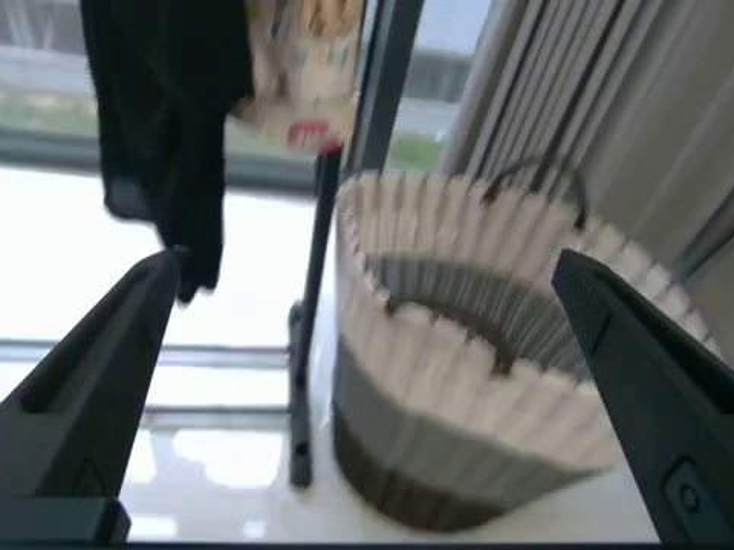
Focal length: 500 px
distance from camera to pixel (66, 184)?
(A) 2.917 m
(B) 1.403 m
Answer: (B) 1.403 m
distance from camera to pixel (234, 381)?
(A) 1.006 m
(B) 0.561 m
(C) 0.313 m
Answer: (A) 1.006 m
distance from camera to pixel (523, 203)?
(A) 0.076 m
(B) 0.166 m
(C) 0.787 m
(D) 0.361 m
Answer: (C) 0.787 m
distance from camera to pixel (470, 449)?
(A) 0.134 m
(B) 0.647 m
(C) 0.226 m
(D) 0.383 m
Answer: (B) 0.647 m
